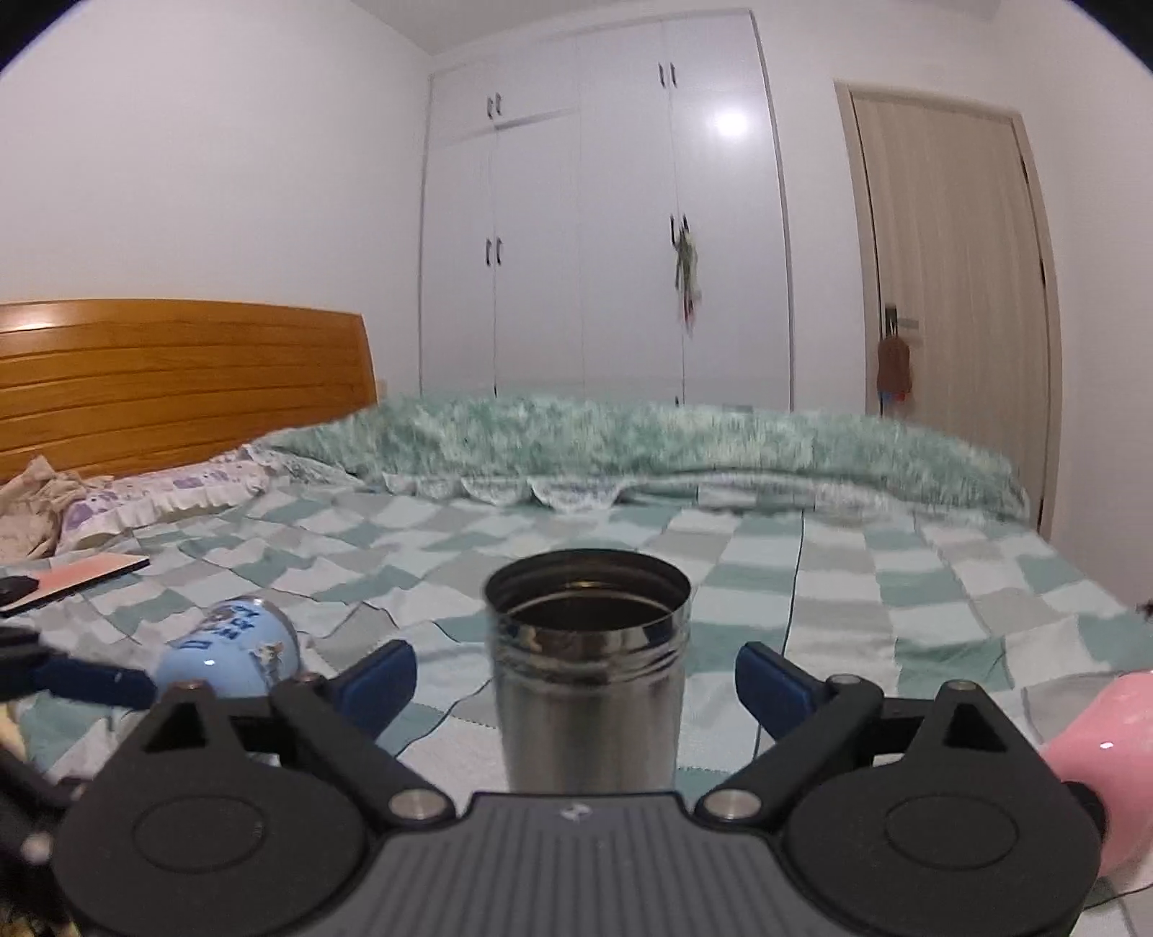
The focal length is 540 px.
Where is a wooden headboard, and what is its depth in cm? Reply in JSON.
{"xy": [145, 391], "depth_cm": 107.5}
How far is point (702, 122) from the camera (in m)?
1.731
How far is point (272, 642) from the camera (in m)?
0.295
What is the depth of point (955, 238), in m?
1.503
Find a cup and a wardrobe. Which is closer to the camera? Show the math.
Cup: pixel (570, 616), depth ~ 17.2 cm
Wardrobe: pixel (574, 154), depth ~ 194.0 cm
Compare the depths: 17.2 < 194.0
Closer: cup
